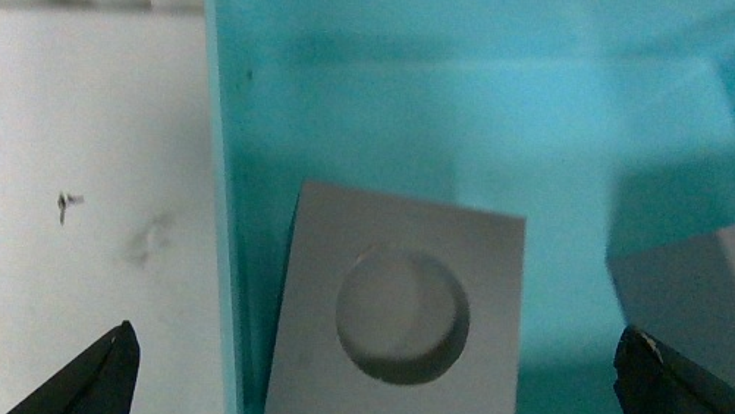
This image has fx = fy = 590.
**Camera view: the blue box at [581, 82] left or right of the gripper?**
right

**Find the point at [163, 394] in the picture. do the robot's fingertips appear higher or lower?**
higher

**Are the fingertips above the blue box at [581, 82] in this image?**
no

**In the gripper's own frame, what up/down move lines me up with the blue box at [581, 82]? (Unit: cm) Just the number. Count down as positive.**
3.8

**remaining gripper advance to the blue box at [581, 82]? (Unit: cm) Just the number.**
25.4

